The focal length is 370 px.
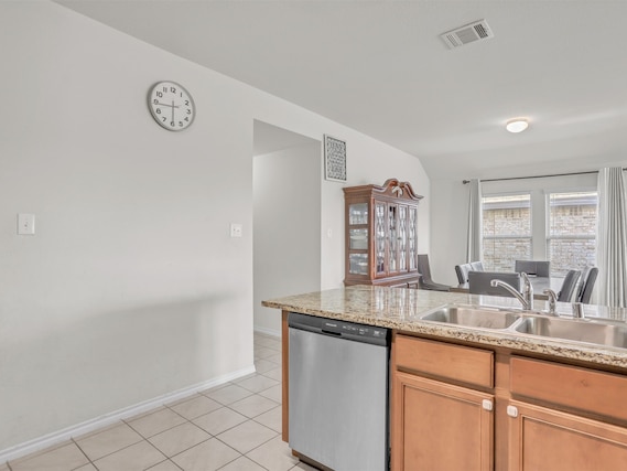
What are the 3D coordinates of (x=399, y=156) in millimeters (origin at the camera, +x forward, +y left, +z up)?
(5799, -1350, 1242)

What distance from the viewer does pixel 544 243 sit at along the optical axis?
18.8ft

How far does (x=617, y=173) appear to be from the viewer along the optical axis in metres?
5.05

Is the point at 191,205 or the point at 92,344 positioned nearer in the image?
the point at 92,344

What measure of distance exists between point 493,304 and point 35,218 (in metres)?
2.58

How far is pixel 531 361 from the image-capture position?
4.29 feet

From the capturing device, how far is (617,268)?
5.00 m

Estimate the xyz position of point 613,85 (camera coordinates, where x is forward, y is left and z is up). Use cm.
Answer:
(326, -268, 134)

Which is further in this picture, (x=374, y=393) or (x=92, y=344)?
(x=92, y=344)

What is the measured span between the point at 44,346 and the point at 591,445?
8.71 ft

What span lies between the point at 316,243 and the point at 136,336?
2.13 meters

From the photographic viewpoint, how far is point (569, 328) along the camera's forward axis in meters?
1.63

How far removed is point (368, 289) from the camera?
260 cm

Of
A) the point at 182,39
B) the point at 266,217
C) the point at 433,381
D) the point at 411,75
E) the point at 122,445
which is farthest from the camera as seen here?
the point at 266,217

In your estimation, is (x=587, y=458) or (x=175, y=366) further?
(x=175, y=366)

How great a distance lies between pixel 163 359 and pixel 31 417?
2.62 ft

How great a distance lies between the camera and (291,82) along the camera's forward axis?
3.27 metres

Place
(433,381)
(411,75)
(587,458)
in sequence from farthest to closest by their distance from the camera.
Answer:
(411,75)
(433,381)
(587,458)

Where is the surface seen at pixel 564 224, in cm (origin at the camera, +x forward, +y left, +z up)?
(560, -385, 17)

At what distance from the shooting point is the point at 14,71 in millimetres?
2097

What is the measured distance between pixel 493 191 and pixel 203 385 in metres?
5.44

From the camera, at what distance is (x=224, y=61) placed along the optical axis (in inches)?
114

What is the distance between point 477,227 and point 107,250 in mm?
5623
